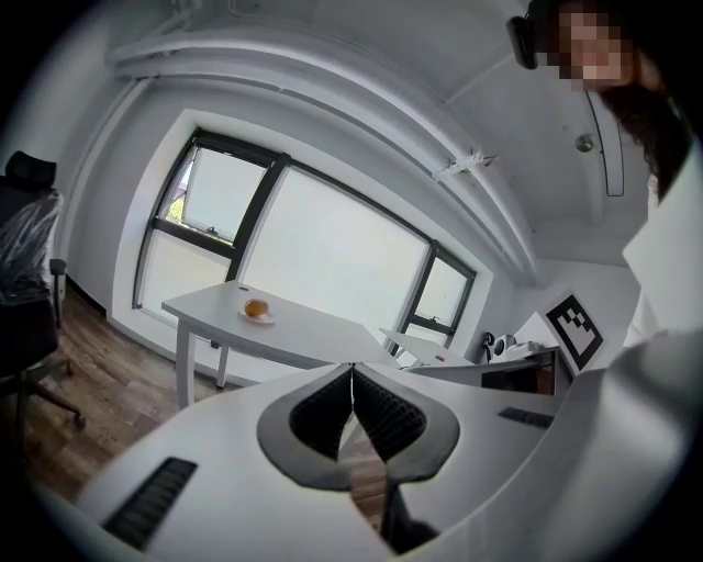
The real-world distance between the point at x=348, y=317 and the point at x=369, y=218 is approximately 91 cm.
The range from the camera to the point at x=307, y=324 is 71 cm.
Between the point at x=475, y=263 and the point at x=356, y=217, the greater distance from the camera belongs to the point at x=475, y=263.
